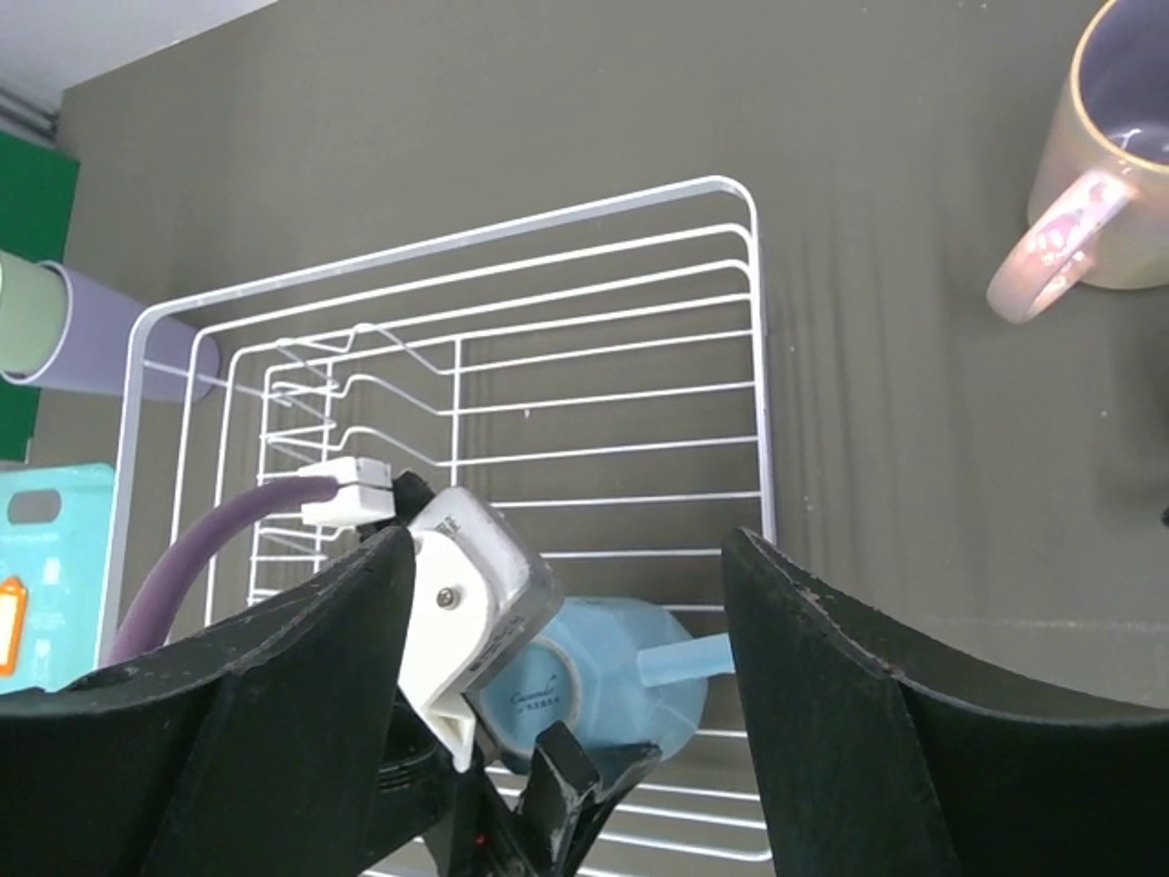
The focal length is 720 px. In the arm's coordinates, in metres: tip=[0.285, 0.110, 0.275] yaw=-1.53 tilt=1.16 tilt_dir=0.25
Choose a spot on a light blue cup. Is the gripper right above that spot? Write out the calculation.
Light blue cup: pixel (612, 686)
Where the gripper would land: (777, 588)
Offset right in the picture ~ -0.044 m
Offset up in the picture ~ -0.041 m
Picture right, in the arm's axes = (cos(yaw), sin(yaw)) = (cos(-1.53), sin(-1.53)) = (0.041, -0.999)
Picture up, in the arm's axes = (-sin(yaw), cos(yaw)) = (0.999, 0.041)
Move = offset right * picture right + offset up * picture up = -0.044 * (0.041, -0.999) + (-0.041) * (0.999, 0.041) = (-0.043, 0.042) m
Target = tip + move = (0.285, 0.110) + (-0.043, 0.042) = (0.242, 0.152) m
Distance to move = sqrt((-0.043)**2 + 0.042**2) = 0.060 m
Lined up (within 0.02 m)? 0.060 >= 0.02, so no
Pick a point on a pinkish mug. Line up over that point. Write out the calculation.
Pinkish mug: pixel (1105, 165)
Where the gripper would land: (777, 588)
Offset right in the picture ~ 0.144 m
Offset up in the picture ~ 0.143 m
Picture right, in the arm's axes = (cos(yaw), sin(yaw)) = (cos(-1.53), sin(-1.53)) = (0.041, -0.999)
Picture up, in the arm's axes = (-sin(yaw), cos(yaw)) = (0.999, 0.041)
Move = offset right * picture right + offset up * picture up = 0.144 * (0.041, -0.999) + 0.143 * (0.999, 0.041) = (0.149, -0.138) m
Target = tip + move = (0.285, 0.110) + (0.149, -0.138) = (0.434, -0.028) m
Distance to move = sqrt(0.149**2 + (-0.138)**2) = 0.203 m
Already lined up (within 0.02 m)? 0.203 >= 0.02, so no
